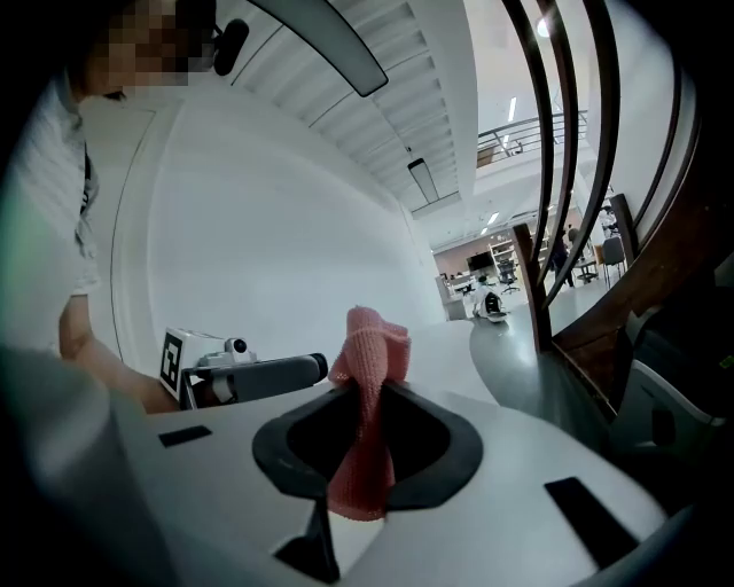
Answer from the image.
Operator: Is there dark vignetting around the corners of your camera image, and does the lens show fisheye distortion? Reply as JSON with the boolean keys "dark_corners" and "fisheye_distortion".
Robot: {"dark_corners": true, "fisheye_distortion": true}
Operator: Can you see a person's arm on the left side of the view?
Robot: Yes, it's visible.
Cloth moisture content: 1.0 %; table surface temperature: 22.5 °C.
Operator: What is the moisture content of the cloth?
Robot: The cloth's moisture content is 1.0 %.
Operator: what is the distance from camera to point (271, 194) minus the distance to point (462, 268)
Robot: I'd say -203.8 in.
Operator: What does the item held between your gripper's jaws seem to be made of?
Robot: Knitted or woven fabric
